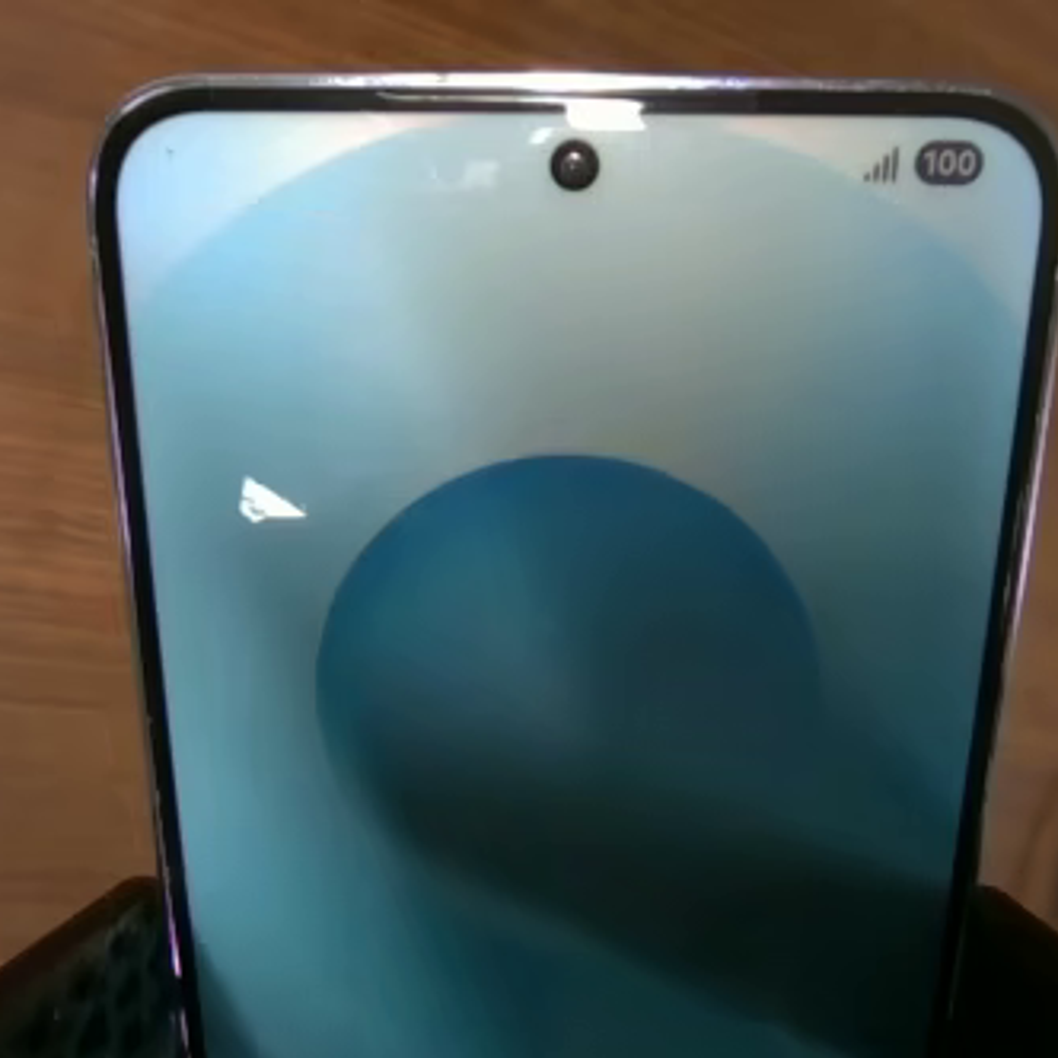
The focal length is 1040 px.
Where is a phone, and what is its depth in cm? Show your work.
Pixel: (581, 339)
Edge pixels: (135, 610), (1011, 610)
Size in the image = 1011 − 135 = 876 px
True size ≈ 7.0 cm
Distance from the camera = focal length × true size / size in the image = 1040 × 7.0 / 876 = 8.3 cm
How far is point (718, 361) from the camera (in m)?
0.08
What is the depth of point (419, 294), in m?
0.07
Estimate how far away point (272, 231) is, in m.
0.07
